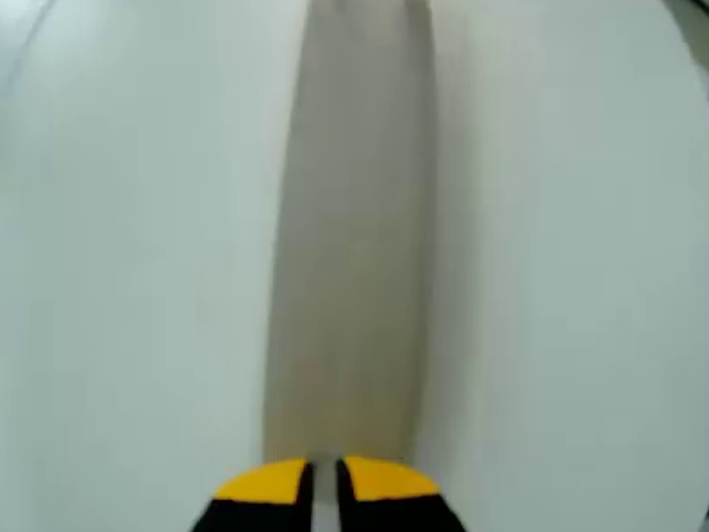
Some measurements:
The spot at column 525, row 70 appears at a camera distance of 16.9 cm.
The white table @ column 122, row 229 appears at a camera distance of 15.5 cm.
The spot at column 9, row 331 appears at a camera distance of 14.7 cm.
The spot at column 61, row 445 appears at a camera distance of 13.9 cm.
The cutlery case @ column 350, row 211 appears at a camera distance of 12.2 cm.
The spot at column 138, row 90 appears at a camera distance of 16.6 cm.
